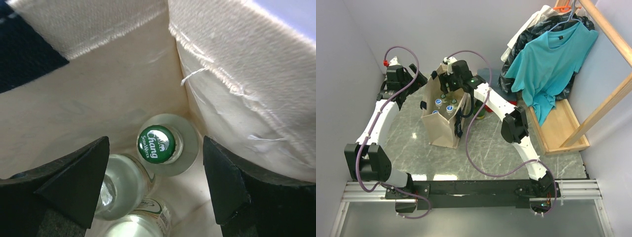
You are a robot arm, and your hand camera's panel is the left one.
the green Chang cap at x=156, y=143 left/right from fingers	Right: 2 millimetres.
